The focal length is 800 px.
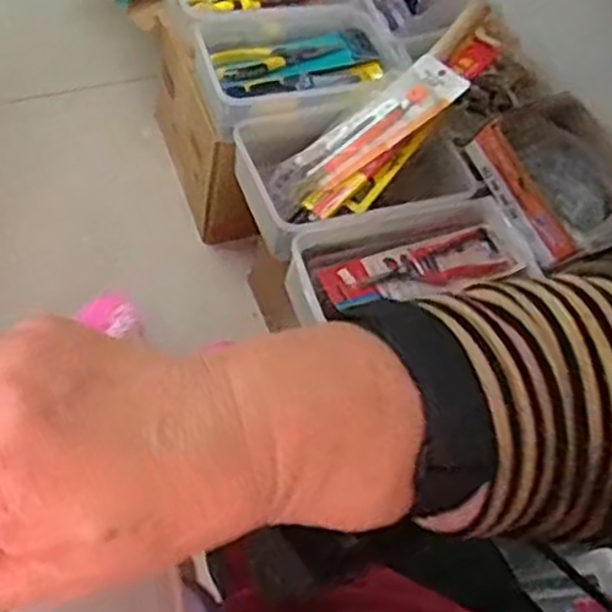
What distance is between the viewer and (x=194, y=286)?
1.304 metres

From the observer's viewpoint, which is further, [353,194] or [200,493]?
[353,194]

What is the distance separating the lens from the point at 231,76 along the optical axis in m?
1.087

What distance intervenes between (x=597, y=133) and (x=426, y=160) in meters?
0.193

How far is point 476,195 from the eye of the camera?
103.5 centimetres

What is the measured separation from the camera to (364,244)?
944 millimetres

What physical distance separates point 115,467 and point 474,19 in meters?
0.940

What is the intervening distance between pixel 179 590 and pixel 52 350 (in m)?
0.132

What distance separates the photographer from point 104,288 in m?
1.285

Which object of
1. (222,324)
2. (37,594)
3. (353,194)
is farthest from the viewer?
(222,324)

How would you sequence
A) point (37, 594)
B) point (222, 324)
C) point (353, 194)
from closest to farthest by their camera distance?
point (37, 594), point (353, 194), point (222, 324)

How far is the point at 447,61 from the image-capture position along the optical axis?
3.405ft

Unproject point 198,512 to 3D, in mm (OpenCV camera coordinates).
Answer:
(-33, 60, 238)

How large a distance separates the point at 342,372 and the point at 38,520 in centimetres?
10.4

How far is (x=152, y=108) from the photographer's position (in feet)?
4.314

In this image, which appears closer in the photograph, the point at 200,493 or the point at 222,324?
the point at 200,493

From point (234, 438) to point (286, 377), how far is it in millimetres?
27

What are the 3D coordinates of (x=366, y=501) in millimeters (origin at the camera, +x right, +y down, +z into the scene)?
(16, 60, 261)

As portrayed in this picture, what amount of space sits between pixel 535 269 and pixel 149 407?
0.813 m

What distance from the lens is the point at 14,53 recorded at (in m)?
1.311

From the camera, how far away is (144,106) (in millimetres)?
1310

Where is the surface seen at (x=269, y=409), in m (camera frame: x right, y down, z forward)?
(-0.013, 0.031, 0.253)

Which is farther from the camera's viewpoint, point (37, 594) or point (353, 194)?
point (353, 194)
